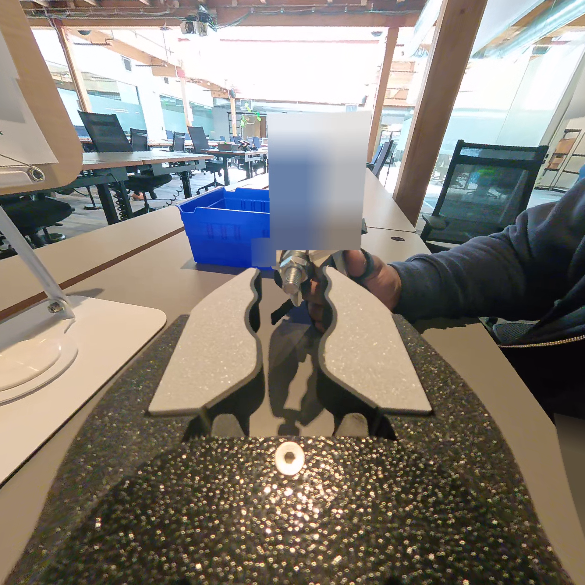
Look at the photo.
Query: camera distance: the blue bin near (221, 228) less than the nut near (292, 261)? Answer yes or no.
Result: no
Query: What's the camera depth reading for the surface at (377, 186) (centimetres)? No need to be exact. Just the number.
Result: 144
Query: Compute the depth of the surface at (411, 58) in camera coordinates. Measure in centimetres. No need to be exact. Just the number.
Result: 475
